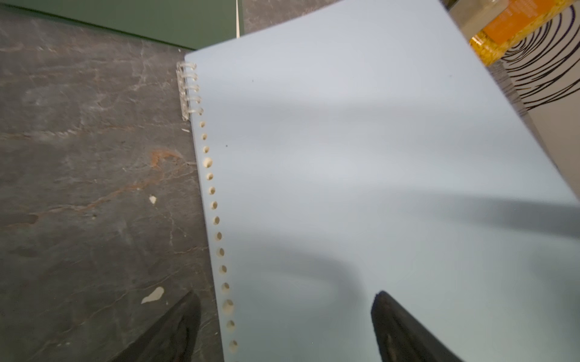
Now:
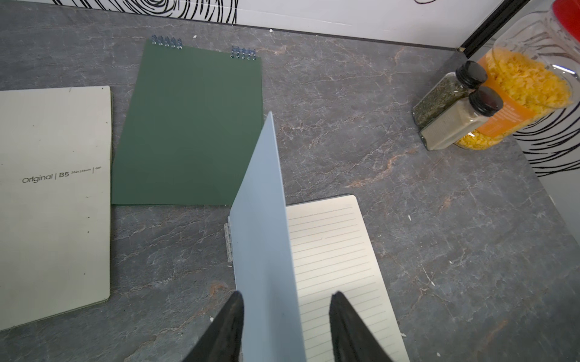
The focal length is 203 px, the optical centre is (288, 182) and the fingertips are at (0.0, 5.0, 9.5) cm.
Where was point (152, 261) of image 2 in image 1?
[35, 99]
